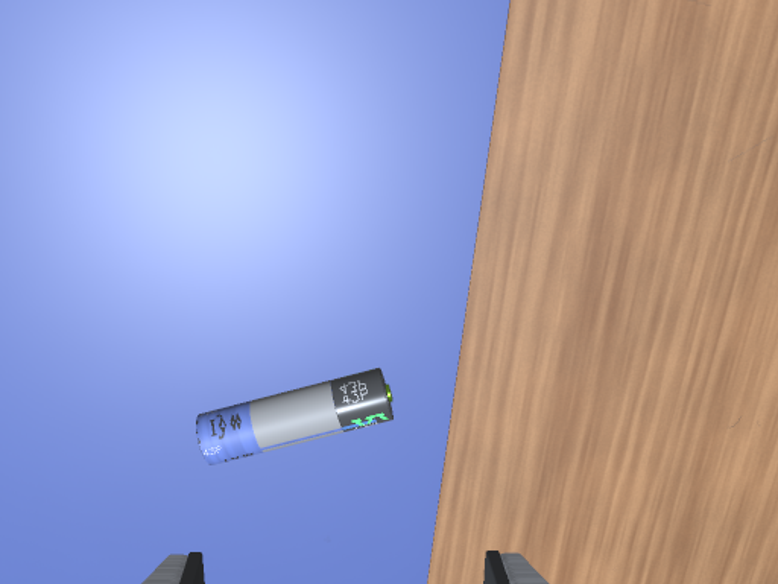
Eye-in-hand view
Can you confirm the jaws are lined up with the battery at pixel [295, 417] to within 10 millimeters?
Nope

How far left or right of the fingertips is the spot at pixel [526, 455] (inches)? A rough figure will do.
3 inches right

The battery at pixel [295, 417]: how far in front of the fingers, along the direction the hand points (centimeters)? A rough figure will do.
11 centimeters

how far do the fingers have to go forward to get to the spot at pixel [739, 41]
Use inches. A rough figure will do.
5 inches

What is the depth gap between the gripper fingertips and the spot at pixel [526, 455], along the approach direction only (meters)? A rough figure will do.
0.13 meters

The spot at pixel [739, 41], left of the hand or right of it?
Right

